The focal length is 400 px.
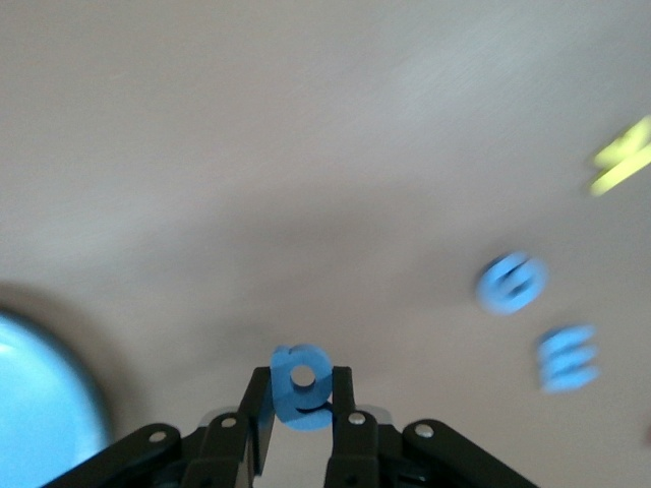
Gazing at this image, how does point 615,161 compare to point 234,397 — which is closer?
point 615,161

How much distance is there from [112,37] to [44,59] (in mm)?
45

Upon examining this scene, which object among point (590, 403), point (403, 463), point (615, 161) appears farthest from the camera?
point (590, 403)

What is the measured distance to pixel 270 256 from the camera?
0.244 meters

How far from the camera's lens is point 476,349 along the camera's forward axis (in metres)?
0.247

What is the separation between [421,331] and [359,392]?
0.059 m

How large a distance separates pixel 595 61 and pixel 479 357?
180mm

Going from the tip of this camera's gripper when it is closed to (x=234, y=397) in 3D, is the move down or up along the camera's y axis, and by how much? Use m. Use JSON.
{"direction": "down", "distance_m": 0.043}

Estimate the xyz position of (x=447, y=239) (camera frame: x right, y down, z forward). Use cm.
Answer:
(7.1, -0.4, 23.4)

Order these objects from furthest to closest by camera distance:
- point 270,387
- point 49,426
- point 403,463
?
point 49,426, point 270,387, point 403,463

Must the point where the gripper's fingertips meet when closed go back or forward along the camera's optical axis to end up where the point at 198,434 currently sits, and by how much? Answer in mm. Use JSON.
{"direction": "back", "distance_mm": 45}

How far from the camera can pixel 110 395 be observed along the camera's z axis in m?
0.275

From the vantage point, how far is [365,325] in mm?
249

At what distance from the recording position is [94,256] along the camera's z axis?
25.4cm

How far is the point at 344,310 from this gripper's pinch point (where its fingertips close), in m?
0.089

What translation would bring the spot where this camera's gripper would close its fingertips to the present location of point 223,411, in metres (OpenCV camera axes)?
(-0.061, 0.054, 0.106)

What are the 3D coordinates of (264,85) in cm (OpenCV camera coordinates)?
(-3.6, -9.1, 22.3)

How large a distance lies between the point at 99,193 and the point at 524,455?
325 mm

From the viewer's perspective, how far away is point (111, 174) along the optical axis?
241 millimetres

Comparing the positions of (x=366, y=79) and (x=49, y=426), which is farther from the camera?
(x=49, y=426)

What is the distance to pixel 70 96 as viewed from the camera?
23.3 cm

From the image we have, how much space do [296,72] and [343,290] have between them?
0.130 meters

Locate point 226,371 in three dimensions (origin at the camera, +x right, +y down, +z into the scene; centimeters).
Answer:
(-6.8, 8.5, 26.4)

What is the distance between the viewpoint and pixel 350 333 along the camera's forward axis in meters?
0.251

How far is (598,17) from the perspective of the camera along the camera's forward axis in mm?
203

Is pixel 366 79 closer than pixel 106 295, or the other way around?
pixel 366 79

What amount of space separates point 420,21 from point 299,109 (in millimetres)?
80
